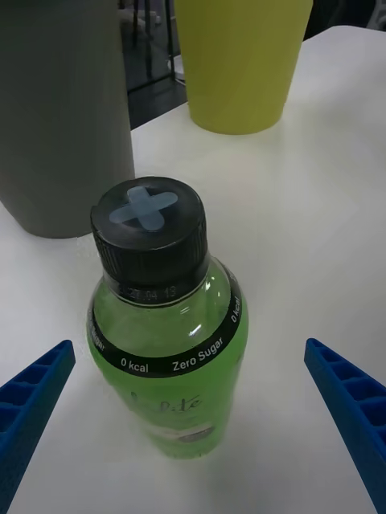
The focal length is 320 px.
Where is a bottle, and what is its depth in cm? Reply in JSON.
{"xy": [168, 345], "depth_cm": 9.7}
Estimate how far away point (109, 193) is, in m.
0.09
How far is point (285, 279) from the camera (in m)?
0.31
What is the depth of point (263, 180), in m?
0.41
